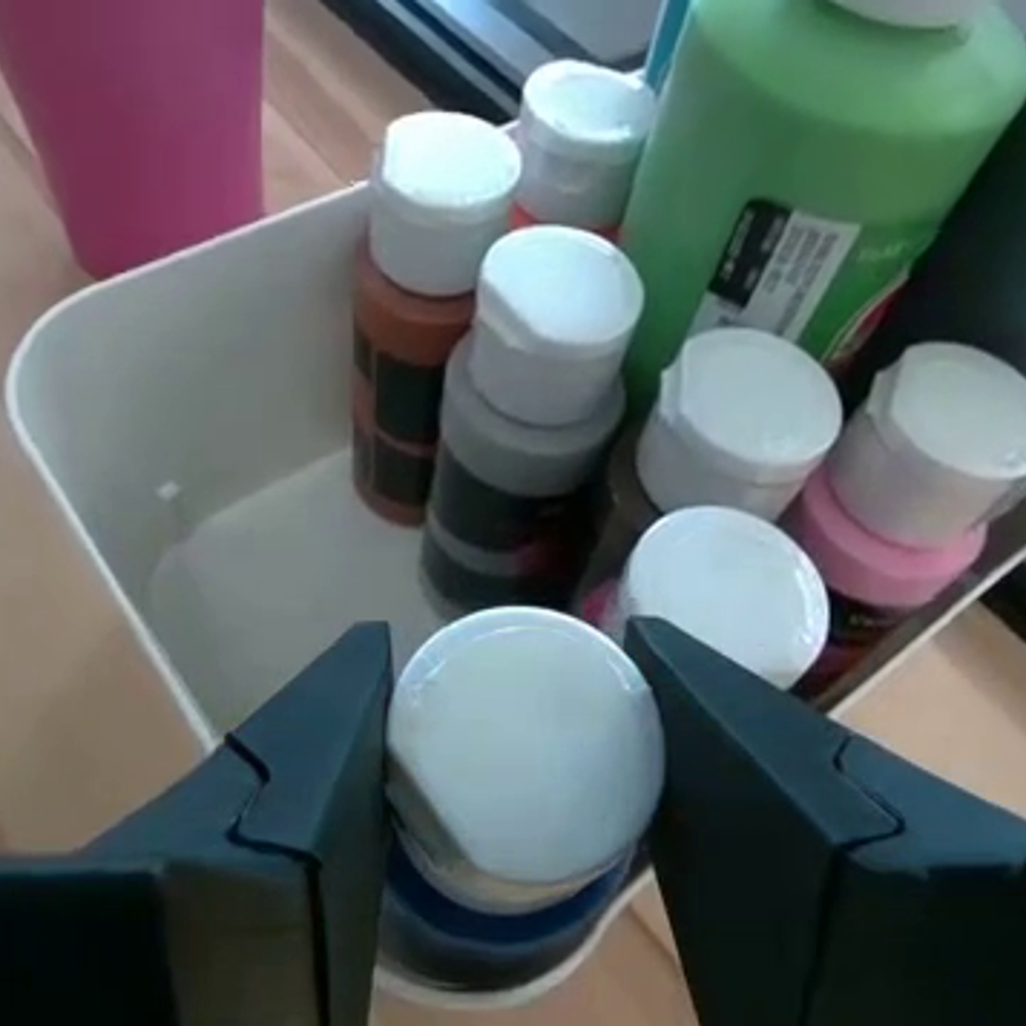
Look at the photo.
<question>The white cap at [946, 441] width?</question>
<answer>34mm.</answer>
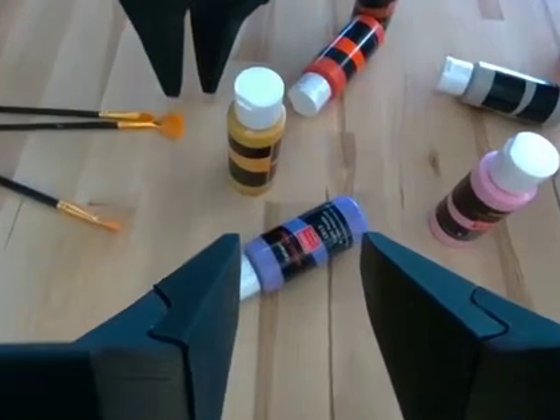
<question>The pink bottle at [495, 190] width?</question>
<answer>31mm.</answer>
